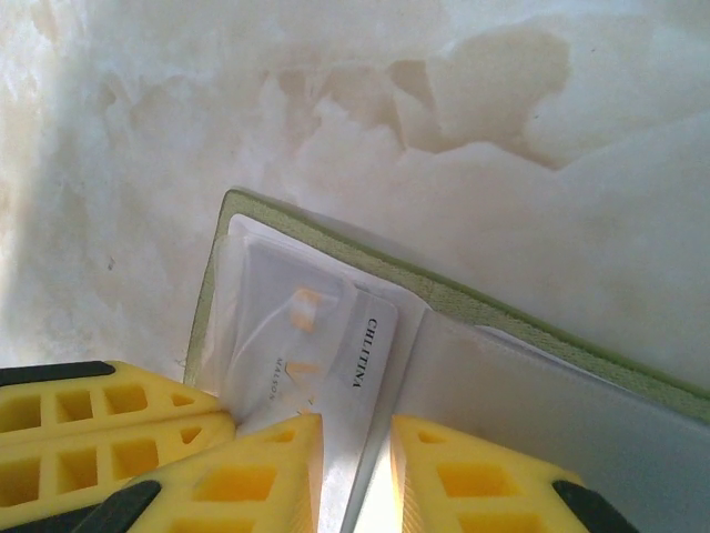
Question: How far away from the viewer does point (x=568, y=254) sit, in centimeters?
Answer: 8.6

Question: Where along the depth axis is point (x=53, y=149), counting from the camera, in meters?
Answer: 0.198

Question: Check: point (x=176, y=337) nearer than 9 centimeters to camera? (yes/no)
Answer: no

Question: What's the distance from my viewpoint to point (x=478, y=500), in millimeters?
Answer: 59

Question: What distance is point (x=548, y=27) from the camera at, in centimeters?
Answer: 8.6

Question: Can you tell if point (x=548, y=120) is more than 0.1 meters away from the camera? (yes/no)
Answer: no

